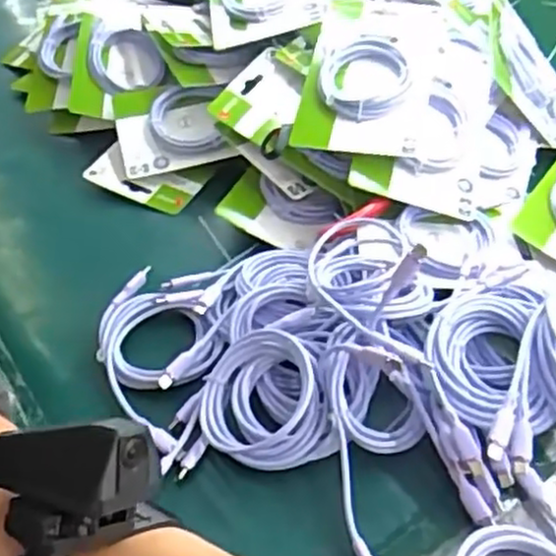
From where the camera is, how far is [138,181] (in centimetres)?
66.6

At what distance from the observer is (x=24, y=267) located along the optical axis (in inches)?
24.92

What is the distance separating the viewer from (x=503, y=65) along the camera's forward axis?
25.87 inches

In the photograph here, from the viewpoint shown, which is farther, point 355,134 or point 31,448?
point 355,134

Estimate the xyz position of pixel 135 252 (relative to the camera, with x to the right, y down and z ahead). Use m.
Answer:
(-0.120, -0.022, 0.629)

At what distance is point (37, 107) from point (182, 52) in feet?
0.608

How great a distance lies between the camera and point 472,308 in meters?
0.465

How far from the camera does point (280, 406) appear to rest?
47.2cm

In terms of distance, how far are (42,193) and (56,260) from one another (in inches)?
3.15

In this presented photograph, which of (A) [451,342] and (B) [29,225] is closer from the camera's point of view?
(A) [451,342]

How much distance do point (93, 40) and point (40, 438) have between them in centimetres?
55.5

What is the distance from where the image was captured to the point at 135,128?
2.242 ft

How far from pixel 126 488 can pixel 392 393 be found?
0.271 meters

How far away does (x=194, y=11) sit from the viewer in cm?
75.2

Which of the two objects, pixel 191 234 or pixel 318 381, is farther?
pixel 191 234

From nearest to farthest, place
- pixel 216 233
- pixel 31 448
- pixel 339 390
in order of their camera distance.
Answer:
pixel 31 448, pixel 339 390, pixel 216 233

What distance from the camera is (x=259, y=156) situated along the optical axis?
597mm

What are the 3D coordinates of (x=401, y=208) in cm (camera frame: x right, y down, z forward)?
(9.4, -5.4, 56.3)

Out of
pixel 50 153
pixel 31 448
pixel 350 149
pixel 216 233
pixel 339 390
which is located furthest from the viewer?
pixel 50 153

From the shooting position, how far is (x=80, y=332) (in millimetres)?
604

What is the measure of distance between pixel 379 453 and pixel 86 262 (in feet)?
1.000

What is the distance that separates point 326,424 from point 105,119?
399mm

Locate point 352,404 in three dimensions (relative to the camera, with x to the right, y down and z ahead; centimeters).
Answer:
(4.6, 7.8, 45.9)
